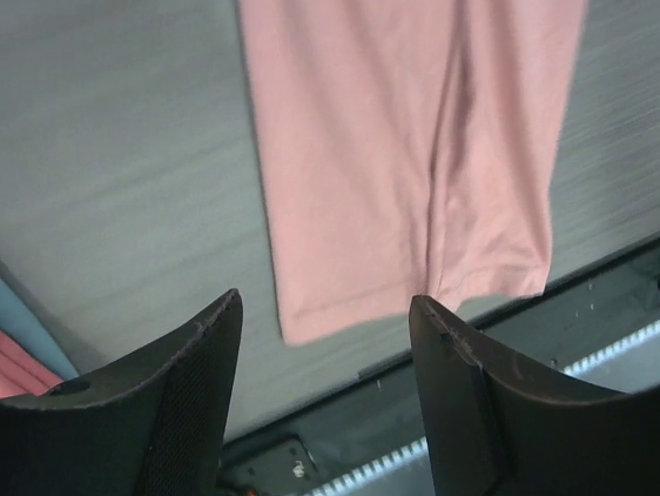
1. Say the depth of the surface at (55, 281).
30.0 cm
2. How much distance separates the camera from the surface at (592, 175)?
39.0 cm
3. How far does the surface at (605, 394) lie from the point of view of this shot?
6.1 cm
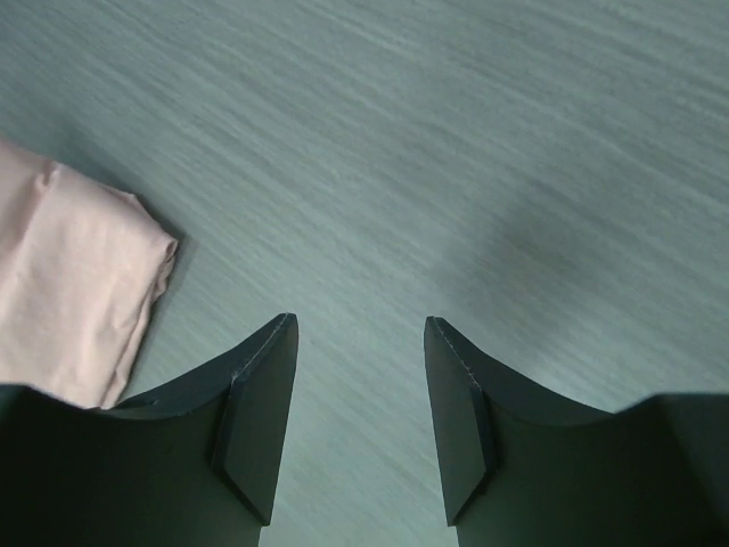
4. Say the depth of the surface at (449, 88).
25.1 cm
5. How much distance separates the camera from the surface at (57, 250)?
34.7 cm
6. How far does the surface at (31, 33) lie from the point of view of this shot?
38.3 cm
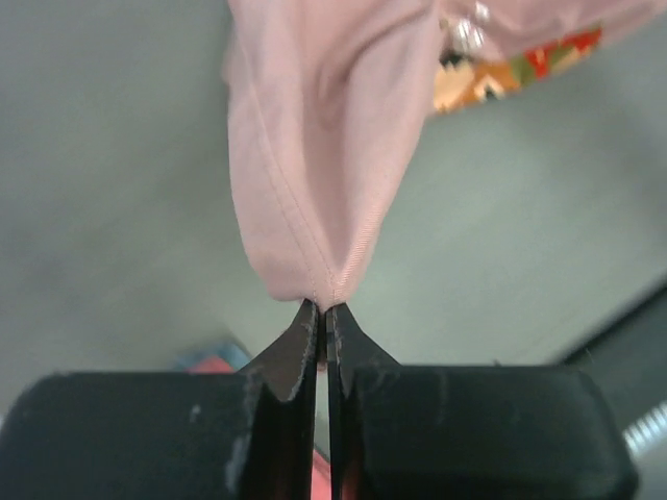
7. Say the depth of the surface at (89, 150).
40.1 cm
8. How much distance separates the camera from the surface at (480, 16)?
34.8 cm
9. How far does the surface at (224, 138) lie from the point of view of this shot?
41.1 cm
